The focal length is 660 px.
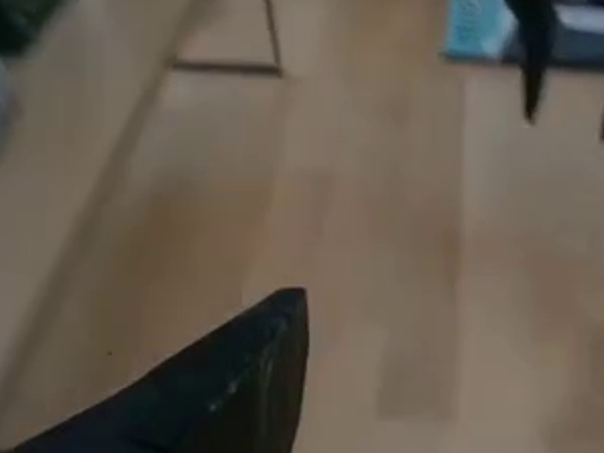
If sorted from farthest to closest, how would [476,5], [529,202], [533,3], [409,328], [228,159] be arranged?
[476,5] → [228,159] → [529,202] → [409,328] → [533,3]

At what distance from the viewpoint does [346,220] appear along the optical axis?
0.429m

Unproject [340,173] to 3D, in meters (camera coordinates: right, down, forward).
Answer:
(0.028, -0.037, 0.456)

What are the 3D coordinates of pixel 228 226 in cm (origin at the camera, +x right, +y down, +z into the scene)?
(-4.5, 0.0, 43.7)

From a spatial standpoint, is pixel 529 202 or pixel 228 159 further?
pixel 228 159

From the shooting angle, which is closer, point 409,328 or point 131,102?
point 131,102

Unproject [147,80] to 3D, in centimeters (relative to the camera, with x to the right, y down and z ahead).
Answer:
(-6.7, -6.5, 30.5)

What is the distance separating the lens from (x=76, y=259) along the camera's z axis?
0.256m

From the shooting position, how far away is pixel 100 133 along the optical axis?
0.934 ft

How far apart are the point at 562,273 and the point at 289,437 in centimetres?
32.7

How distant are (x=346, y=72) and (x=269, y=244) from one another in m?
0.178

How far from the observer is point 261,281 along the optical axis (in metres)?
0.407

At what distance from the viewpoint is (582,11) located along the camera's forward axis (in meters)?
0.538

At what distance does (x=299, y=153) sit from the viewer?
47.2 centimetres

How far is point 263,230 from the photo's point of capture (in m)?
0.432

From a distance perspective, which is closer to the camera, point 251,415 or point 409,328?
point 251,415

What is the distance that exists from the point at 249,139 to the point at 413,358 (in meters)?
0.209

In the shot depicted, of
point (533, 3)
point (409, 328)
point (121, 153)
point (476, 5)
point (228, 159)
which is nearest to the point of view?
point (121, 153)

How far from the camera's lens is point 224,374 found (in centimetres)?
7.7

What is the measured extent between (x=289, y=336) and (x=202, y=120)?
42.6cm

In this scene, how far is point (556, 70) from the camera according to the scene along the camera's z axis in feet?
1.655

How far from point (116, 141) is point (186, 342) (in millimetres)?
145

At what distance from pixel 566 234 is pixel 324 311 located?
16.2 centimetres
